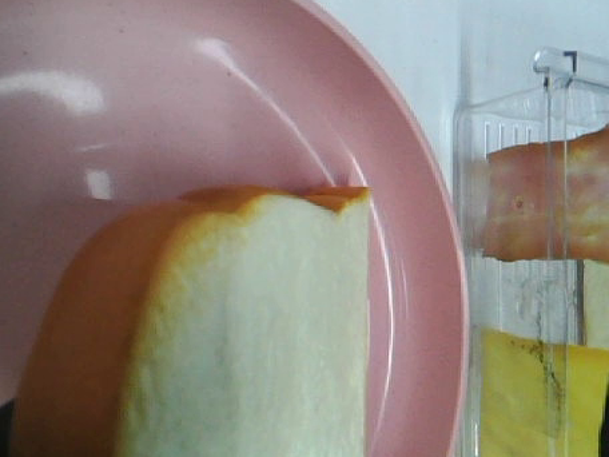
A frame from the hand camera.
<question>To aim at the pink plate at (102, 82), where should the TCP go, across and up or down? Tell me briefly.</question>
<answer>Roughly 5.9 cm left and 5.1 cm up.</answer>
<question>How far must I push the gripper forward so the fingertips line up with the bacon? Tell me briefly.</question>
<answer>About 10.3 cm, forward only.</answer>
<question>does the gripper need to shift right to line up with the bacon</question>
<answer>Yes</answer>
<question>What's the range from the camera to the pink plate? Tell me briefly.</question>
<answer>About 16.0 cm.</answer>
